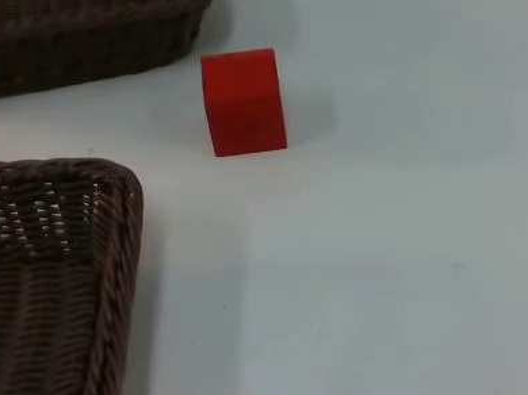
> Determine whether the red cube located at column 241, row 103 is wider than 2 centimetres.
Yes.
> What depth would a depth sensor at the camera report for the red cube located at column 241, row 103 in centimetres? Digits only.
52.4
